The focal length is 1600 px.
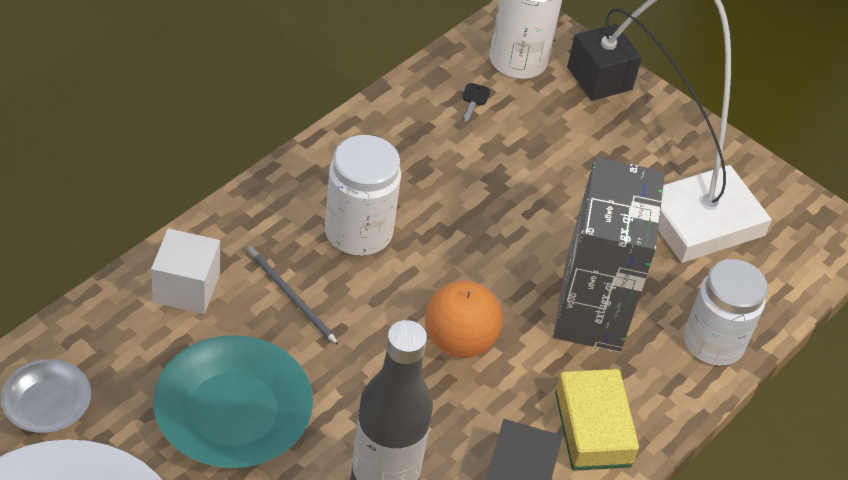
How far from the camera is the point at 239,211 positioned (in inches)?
63.38

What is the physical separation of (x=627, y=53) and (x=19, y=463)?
781 mm

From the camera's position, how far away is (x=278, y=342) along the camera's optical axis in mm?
1512

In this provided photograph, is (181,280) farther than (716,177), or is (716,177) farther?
(716,177)

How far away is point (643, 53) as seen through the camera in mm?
2918

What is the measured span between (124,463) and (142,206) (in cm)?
121.6

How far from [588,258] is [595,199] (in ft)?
0.178

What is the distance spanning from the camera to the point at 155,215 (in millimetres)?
2556

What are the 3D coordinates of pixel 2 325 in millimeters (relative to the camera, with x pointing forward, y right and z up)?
(2391, -630, -128)

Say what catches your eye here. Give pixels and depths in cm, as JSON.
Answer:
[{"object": "key", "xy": [475, 97], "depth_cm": 174.3}]

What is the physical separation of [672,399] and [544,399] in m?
0.123

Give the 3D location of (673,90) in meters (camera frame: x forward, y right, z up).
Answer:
(1.787, 0.279, 0.167)

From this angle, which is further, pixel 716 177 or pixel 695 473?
pixel 695 473

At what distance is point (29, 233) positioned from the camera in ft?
8.225

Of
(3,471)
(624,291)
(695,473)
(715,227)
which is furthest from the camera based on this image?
(695,473)

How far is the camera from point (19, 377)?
144.3 centimetres

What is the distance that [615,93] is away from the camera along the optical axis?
5.803 feet

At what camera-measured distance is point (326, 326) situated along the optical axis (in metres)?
1.521
